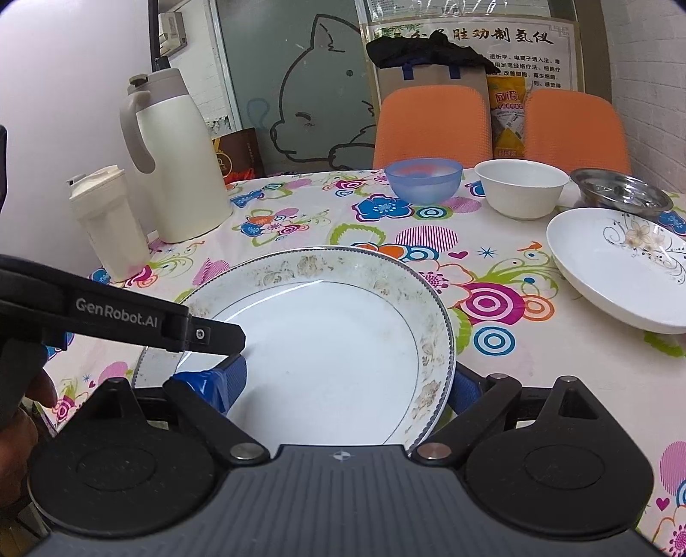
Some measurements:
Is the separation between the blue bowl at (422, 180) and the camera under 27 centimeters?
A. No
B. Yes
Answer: A. No
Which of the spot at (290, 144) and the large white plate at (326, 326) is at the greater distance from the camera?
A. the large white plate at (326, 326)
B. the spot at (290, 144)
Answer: B. the spot at (290, 144)
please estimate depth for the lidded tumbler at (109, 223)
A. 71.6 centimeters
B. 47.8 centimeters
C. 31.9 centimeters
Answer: C. 31.9 centimeters
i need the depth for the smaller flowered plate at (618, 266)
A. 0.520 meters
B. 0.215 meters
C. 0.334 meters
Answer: B. 0.215 meters
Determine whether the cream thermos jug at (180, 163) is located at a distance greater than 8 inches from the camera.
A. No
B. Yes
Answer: B. Yes
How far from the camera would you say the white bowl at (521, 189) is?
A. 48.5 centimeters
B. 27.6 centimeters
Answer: B. 27.6 centimeters
